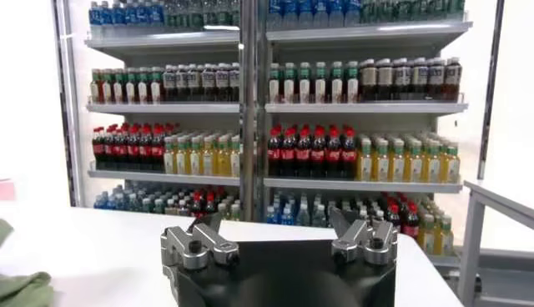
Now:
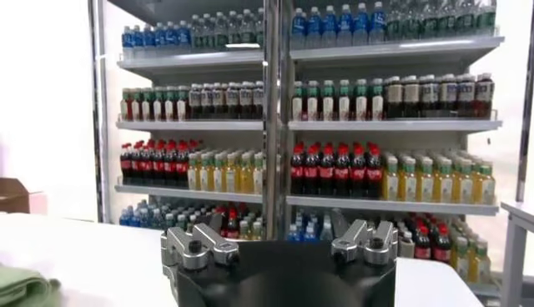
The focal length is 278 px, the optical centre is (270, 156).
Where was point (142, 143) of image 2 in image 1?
[115, 126]
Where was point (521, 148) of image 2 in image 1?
[484, 129]
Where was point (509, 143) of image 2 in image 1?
[473, 126]
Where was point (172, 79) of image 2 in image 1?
[145, 60]
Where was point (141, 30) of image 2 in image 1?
[110, 6]
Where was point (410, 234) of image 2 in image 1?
[382, 213]
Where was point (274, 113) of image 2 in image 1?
[250, 95]
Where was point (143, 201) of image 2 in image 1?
[119, 186]
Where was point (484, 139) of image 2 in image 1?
[451, 121]
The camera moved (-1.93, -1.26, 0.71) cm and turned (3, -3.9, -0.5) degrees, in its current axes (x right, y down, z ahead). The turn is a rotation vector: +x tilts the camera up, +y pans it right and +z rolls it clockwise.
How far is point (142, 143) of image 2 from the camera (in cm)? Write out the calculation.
Match in image 1: (115, 126)
Lens distortion: small
With the camera's turn undone = (115, 126) rotated by (-3, 3.9, 0.5) degrees = (140, 140)
Shift in y = 140 - 143 = -3 px, too small to triangulate
Depth ≈ 163.6 cm
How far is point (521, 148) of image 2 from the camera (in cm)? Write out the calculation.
Match in image 1: (484, 129)
Lens distortion: small
With the camera's turn undone = (484, 129) rotated by (-3, 3.9, 0.5) degrees = (515, 145)
Shift in x = 515 - 521 = -6 px, too small to triangulate
Depth ≈ 102.4 cm
